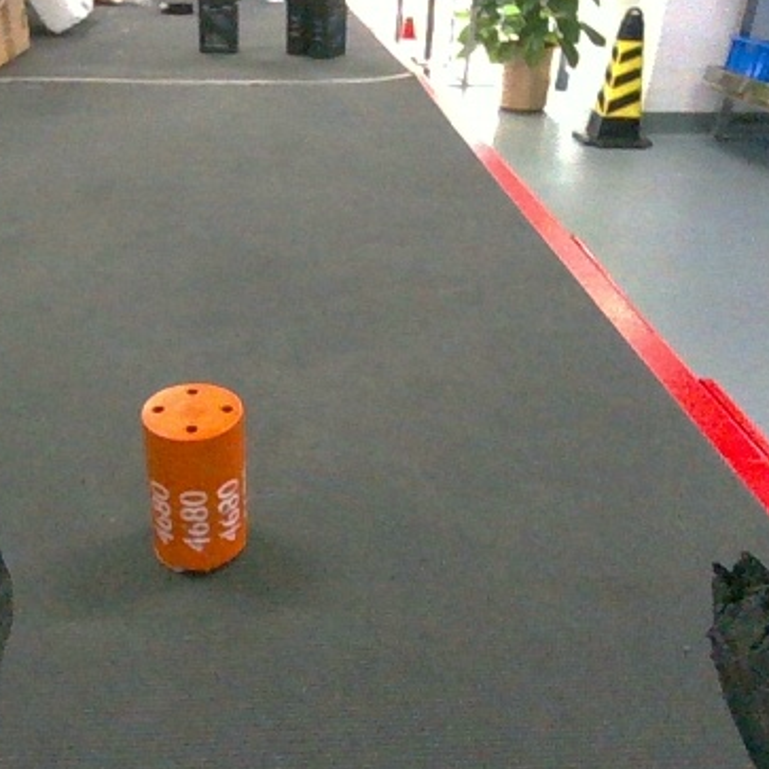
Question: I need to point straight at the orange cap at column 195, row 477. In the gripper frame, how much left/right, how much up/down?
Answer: 0.051 metres to the left; 0.155 metres down

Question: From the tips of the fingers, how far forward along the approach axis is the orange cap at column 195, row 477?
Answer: approx. 0.215 metres

